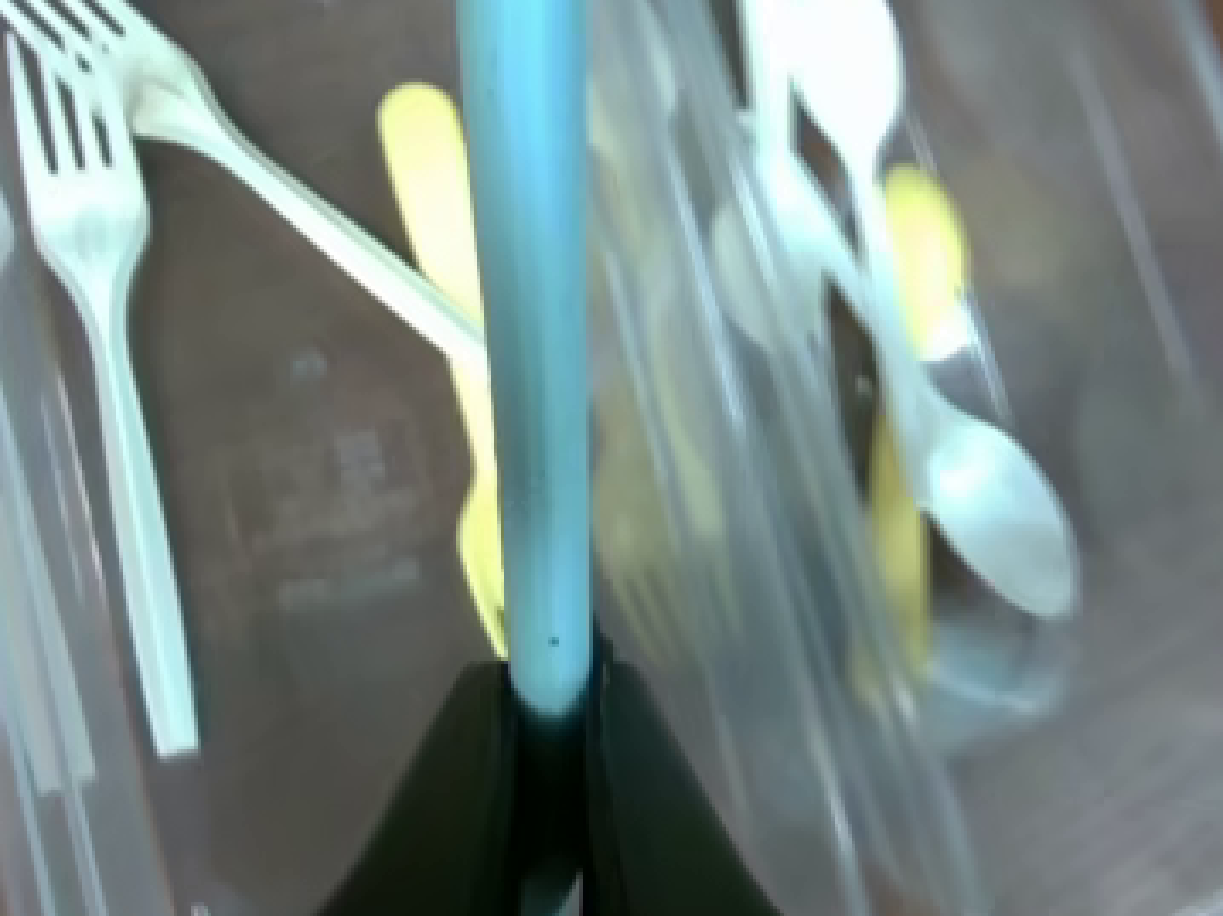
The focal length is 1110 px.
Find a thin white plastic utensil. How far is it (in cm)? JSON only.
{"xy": [86, 199], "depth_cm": 27.3}
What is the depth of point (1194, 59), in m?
0.396
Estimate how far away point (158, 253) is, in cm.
27.7
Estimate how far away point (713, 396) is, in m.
0.294
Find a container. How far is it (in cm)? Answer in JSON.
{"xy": [1129, 764], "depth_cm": 33.2}
